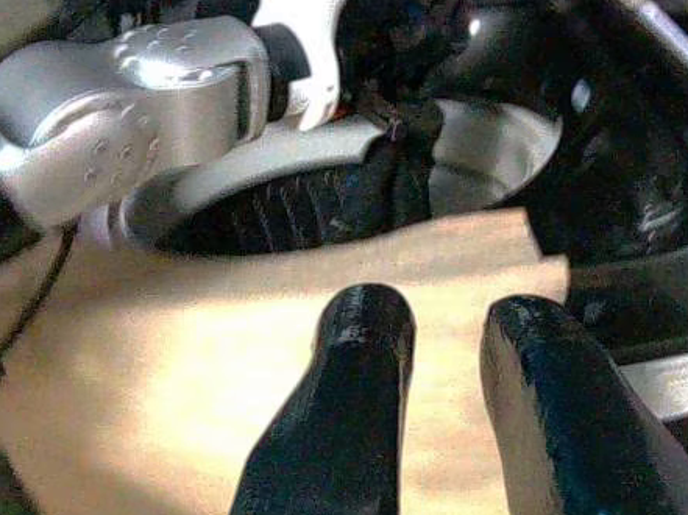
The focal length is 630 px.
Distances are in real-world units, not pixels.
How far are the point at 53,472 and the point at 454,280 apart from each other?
273 millimetres

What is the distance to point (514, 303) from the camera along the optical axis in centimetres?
9.3

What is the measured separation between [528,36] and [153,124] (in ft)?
1.407

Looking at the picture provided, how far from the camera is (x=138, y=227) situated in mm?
569

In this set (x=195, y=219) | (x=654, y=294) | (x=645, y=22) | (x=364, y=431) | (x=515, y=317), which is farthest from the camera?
(x=195, y=219)

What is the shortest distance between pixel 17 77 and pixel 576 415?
0.257 m

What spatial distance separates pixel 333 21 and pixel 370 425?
27.2cm

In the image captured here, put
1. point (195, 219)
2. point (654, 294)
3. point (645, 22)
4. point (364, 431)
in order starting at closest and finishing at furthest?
point (364, 431)
point (654, 294)
point (645, 22)
point (195, 219)

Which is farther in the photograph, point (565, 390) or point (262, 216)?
point (262, 216)

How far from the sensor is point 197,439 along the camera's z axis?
1.180 ft

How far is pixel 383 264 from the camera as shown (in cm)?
34.8

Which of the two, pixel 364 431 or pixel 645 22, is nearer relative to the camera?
pixel 364 431

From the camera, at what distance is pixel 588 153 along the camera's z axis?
1.361ft

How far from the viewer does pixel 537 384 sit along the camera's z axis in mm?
71

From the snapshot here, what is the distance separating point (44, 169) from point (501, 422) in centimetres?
21.4

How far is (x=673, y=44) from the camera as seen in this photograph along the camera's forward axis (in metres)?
0.413

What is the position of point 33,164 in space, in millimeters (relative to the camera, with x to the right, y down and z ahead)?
(-114, -34, 242)

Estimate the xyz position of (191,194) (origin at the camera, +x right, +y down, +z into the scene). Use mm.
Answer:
(-164, -68, 695)

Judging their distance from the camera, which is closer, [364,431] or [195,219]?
[364,431]

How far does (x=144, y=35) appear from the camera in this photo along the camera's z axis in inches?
11.06

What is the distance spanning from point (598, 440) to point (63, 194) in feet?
0.795

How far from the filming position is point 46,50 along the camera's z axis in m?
0.263

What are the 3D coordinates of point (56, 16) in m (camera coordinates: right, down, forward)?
(-0.249, -0.210, 0.568)
